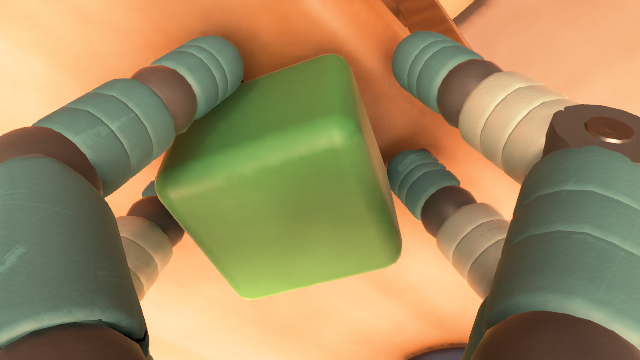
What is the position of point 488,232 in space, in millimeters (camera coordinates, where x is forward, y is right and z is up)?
(106, 41, -13)

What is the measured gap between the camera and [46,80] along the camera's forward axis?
0.122 metres

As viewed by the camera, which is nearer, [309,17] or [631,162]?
[631,162]

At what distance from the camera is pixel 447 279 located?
0.184m

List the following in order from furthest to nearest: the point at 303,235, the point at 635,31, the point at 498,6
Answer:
the point at 498,6
the point at 635,31
the point at 303,235

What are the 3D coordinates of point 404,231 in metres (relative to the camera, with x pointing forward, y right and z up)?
(0.165, 0.032, -0.019)

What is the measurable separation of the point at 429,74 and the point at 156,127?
60mm

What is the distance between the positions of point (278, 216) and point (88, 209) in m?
0.046

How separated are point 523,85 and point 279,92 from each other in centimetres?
5.4

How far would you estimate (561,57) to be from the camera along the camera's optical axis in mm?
585

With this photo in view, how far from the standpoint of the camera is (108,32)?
4.49 inches

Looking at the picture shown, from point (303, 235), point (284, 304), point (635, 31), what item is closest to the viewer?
point (303, 235)

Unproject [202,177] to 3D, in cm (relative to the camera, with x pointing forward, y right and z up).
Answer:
(9.6, -2.5, 0.1)

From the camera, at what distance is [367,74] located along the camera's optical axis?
12.3cm

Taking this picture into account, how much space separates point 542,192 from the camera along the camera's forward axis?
0.215 ft

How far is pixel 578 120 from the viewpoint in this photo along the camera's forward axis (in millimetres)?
75

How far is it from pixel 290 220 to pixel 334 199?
1.2 cm

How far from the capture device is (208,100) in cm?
10.2

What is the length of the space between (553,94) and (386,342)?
163 millimetres

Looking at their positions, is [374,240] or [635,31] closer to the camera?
[374,240]

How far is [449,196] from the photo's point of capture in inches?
4.64

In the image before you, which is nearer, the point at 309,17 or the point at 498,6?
the point at 309,17

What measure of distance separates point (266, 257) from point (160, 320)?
11.3cm
